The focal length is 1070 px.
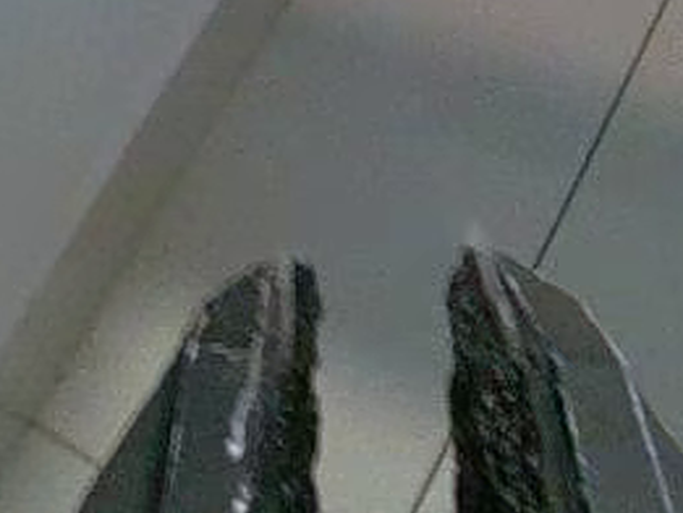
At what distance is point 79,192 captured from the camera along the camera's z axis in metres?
0.719

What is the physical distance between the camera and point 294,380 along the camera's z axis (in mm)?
95

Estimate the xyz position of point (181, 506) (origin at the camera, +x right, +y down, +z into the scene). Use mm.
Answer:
(-11, 17, 76)

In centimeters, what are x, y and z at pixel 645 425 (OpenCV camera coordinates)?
(2.2, 1.2, 8.4)

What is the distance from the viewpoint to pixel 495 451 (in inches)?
3.39

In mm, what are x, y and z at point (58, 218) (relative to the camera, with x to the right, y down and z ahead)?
(-190, -25, 705)

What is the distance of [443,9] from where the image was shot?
901 millimetres

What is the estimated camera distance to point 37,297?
2.357 ft

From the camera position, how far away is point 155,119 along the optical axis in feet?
2.556

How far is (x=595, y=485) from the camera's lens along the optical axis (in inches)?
3.05

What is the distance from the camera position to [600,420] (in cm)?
8.3

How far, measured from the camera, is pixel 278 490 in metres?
0.081
